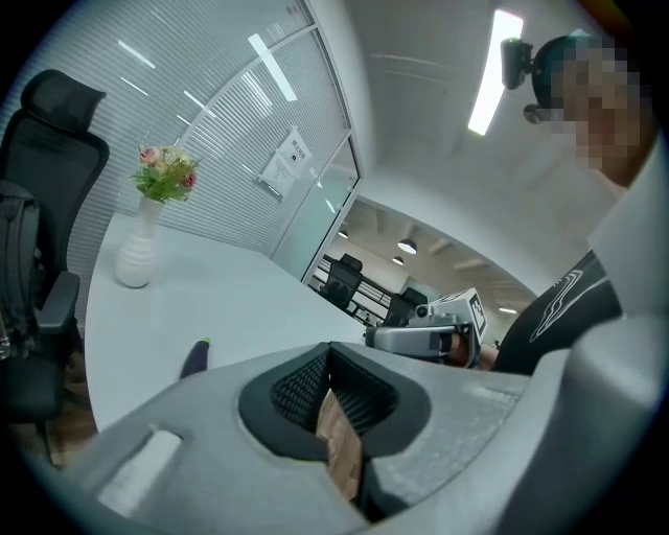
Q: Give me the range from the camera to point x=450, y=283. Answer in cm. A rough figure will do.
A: 451 centimetres.
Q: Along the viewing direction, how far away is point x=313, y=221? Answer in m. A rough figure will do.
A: 1.90 metres.
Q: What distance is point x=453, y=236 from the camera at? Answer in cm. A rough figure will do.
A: 195 centimetres.
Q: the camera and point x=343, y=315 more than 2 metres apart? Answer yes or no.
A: No.
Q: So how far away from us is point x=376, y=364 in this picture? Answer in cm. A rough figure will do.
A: 8 centimetres.
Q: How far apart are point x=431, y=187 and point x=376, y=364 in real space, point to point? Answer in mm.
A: 2923 millimetres.
